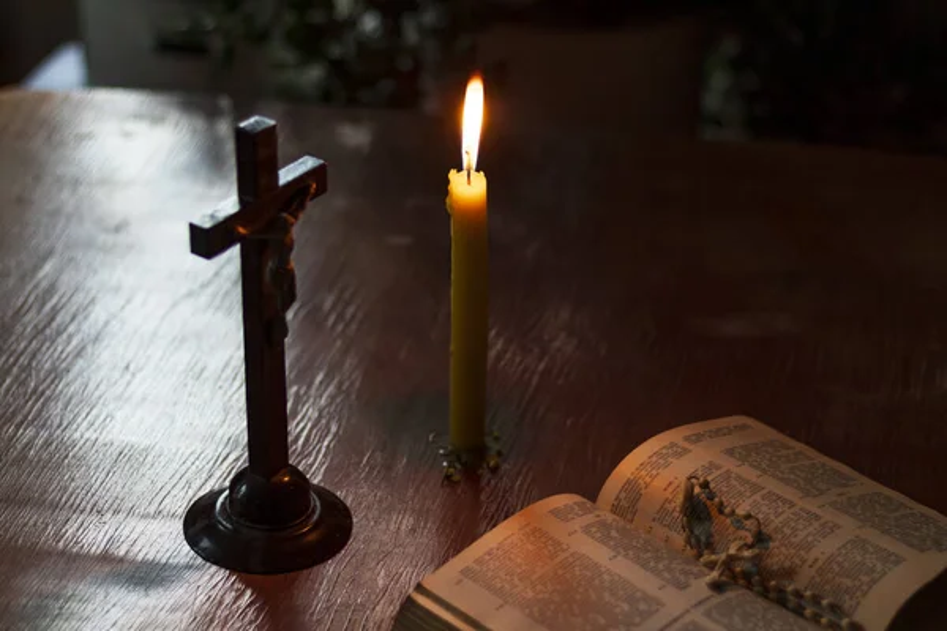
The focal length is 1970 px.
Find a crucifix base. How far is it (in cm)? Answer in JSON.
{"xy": [269, 524], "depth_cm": 95.5}
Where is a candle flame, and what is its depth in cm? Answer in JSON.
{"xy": [472, 122], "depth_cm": 98.5}
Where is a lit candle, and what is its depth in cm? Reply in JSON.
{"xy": [469, 284], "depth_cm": 99.2}
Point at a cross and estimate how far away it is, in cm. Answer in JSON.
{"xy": [264, 275], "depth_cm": 90.5}
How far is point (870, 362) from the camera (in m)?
1.16
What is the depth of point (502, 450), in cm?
104.5
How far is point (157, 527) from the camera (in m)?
0.96
